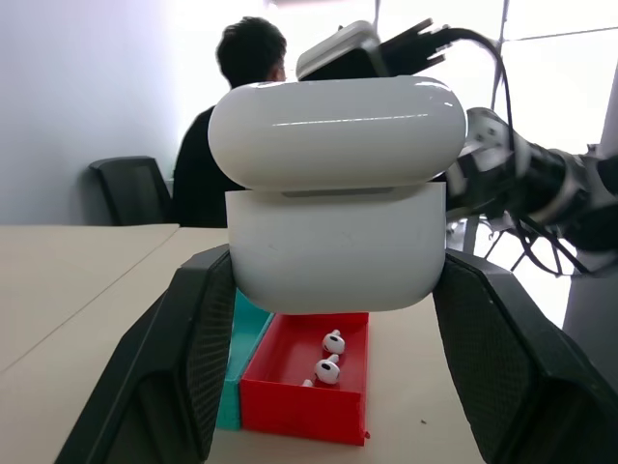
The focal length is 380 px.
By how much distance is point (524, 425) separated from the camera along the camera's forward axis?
0.201 feet

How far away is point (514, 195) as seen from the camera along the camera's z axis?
0.285 m

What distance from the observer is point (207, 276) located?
7.7 cm

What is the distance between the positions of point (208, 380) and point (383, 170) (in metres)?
0.053

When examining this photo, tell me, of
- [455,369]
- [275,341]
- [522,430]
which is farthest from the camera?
[275,341]

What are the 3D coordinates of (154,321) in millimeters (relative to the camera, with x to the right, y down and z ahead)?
(-26, 15, 64)

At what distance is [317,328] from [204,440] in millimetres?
326

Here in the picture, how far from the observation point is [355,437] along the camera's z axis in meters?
0.253

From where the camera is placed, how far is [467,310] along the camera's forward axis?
78 millimetres

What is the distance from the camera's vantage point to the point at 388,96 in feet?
0.245

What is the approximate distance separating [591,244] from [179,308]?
35.6 cm

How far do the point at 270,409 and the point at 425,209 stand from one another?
0.710 feet

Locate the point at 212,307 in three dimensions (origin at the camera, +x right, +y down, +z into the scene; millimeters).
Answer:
(-19, 15, 76)

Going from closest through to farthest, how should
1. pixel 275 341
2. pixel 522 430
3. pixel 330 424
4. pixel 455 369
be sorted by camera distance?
pixel 522 430
pixel 455 369
pixel 330 424
pixel 275 341

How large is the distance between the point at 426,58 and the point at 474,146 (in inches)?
4.06

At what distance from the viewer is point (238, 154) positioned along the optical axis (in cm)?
7.6

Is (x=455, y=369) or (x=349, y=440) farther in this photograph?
(x=349, y=440)

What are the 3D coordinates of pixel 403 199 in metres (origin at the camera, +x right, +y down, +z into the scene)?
(0.021, -0.007, 0.084)

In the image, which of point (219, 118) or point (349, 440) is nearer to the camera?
point (219, 118)

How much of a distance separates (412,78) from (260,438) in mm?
268

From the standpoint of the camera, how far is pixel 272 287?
0.294ft

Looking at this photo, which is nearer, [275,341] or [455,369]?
[455,369]

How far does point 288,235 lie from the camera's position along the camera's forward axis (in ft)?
0.285
